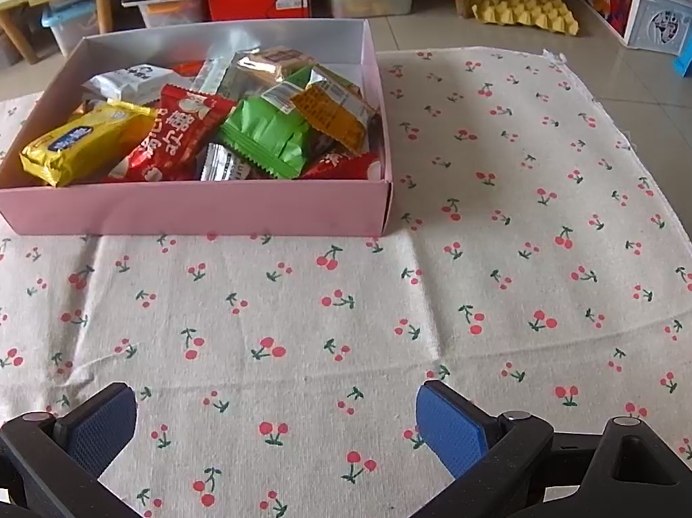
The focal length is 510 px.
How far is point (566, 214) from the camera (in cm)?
28.9
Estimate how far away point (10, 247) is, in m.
0.314
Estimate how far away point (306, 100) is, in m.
0.267
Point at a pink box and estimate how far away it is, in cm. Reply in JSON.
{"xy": [352, 208], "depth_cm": 27.8}
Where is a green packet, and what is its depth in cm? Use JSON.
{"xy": [266, 135], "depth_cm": 28.5}
